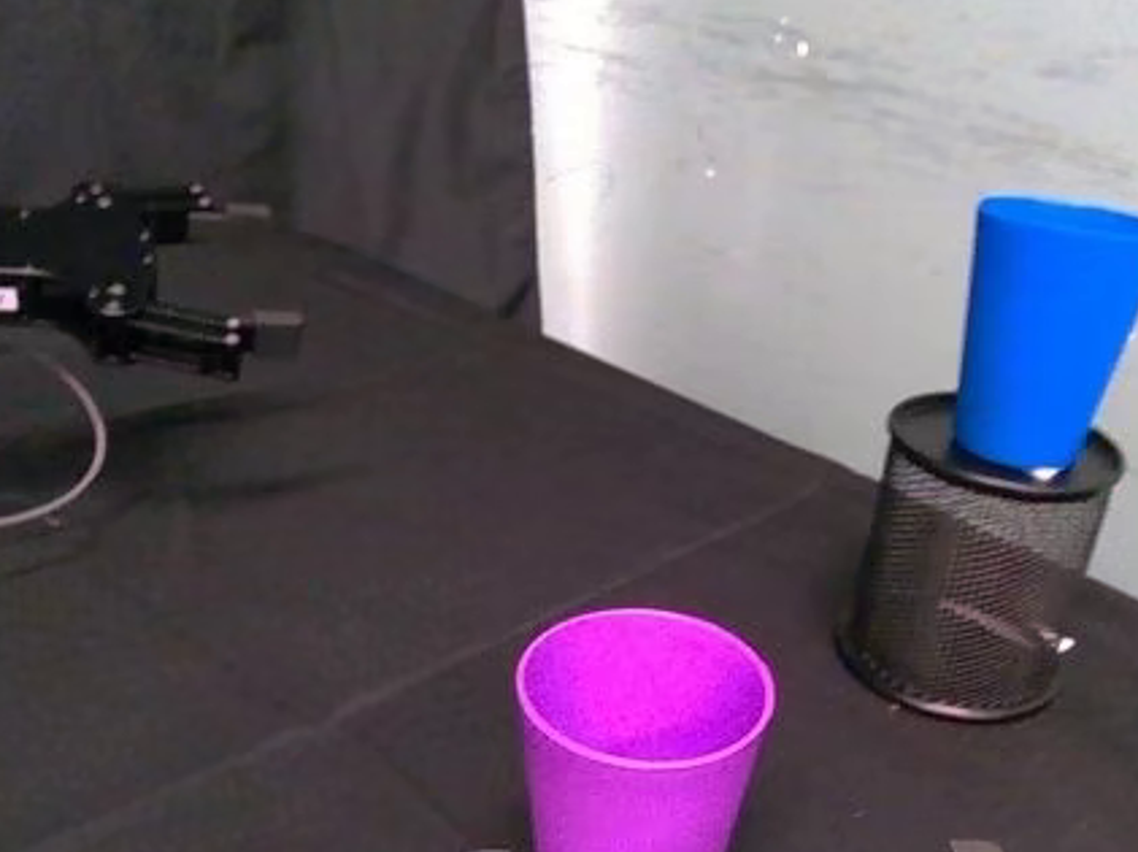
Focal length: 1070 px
The blue cup at [1066, 271] — how long is it?
(A) 94 mm (B) 51 mm
A
To pick up the blue cup at [1066, 271], how wide is it across?
(A) 29 mm (B) 17 mm (C) 49 mm (D) 10 mm
C
Find the distance between the purple cup at [644, 699] and the camera.
(A) 846 mm (B) 180 mm (C) 302 mm (D) 505 mm
C
